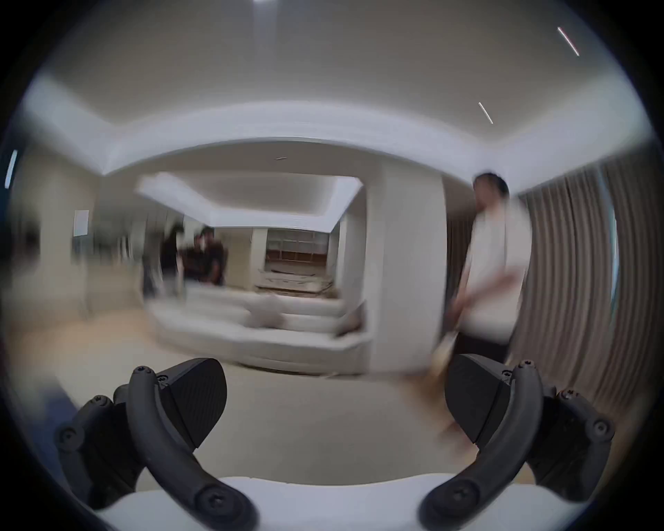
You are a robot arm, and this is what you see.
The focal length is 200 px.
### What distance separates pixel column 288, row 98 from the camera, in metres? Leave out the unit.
1.44

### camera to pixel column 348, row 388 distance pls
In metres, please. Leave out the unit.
0.94

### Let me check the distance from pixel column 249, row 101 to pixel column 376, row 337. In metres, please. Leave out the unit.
2.71

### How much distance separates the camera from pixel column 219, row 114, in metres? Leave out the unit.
1.45

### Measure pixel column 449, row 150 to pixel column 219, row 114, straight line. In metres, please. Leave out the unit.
2.78

